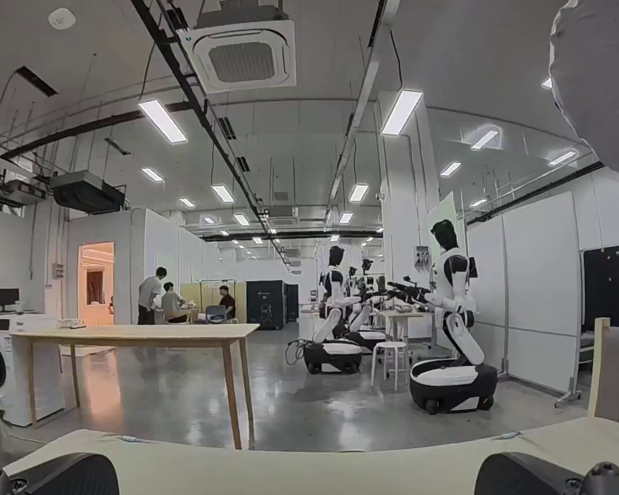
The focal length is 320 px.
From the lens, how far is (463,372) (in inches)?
83.02

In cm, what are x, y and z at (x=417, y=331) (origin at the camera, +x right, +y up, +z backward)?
(185.8, -138.2, -505.4)

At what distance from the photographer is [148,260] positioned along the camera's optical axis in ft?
21.312

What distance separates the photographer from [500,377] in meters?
2.730

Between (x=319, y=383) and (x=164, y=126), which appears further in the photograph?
(x=164, y=126)

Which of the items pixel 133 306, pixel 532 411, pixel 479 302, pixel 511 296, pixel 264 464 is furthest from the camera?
pixel 133 306

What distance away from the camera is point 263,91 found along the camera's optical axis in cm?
606.9

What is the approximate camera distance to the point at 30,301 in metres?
5.311

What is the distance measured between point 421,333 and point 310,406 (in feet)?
10.439

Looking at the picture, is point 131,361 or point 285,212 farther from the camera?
point 285,212

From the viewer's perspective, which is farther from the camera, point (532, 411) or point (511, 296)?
point (511, 296)

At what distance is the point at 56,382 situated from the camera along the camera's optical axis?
1867 mm

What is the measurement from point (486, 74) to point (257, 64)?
15.419 ft

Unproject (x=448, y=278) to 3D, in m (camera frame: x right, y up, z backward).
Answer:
(1.077, -0.211, -2.283)

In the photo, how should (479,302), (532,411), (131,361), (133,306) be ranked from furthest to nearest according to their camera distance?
1. (133,306)
2. (131,361)
3. (479,302)
4. (532,411)

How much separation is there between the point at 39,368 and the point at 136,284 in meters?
4.868

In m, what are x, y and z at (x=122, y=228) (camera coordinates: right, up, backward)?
(-4.248, 0.573, -6.430)

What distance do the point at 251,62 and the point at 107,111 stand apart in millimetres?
4501

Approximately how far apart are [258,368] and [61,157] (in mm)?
6690

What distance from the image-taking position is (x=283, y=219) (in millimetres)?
8913

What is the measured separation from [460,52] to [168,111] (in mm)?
4854

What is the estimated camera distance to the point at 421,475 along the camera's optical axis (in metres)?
0.635

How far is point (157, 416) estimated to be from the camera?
2.162m
